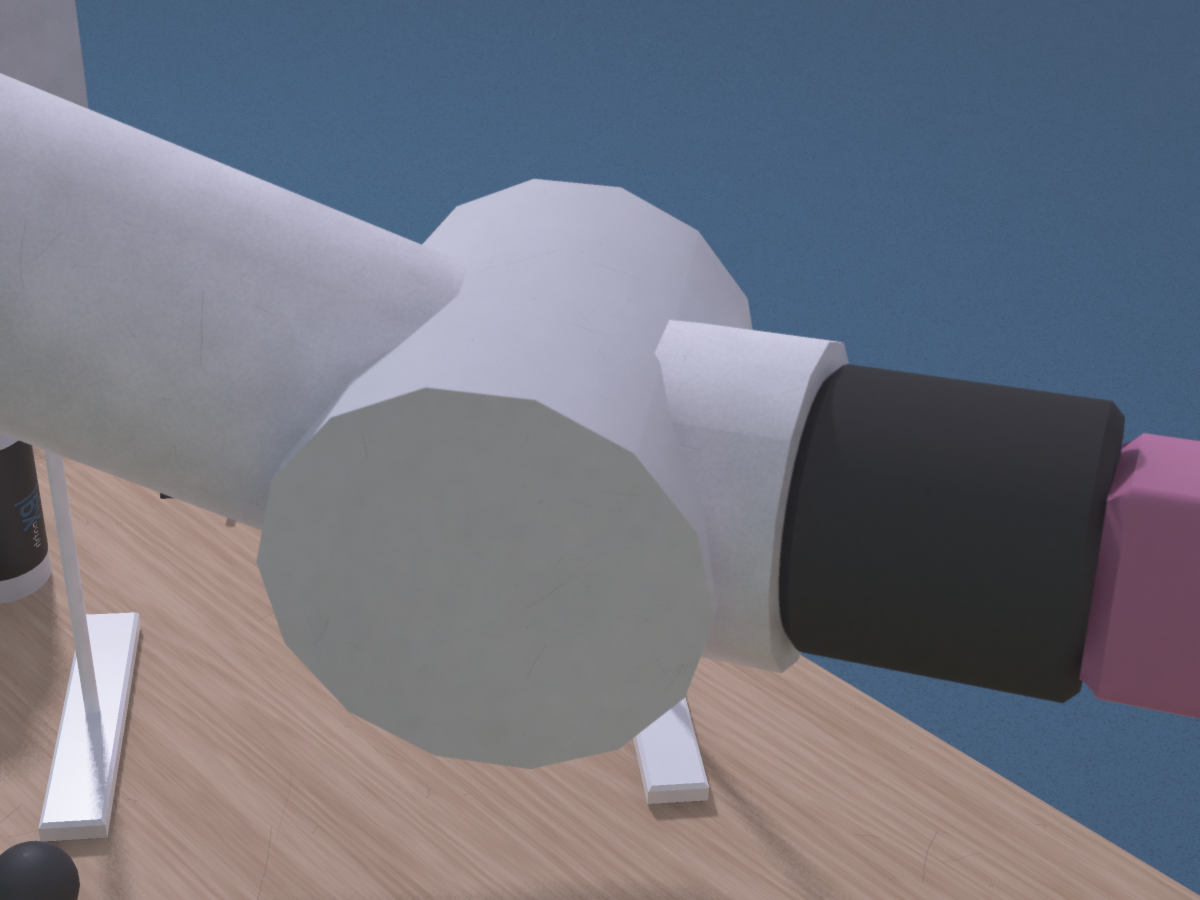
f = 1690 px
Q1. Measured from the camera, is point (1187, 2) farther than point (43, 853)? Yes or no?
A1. Yes

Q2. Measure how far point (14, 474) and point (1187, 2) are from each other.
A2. 149.6 in

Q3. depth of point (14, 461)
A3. 35.4 in

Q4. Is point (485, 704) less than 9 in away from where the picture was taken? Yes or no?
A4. No

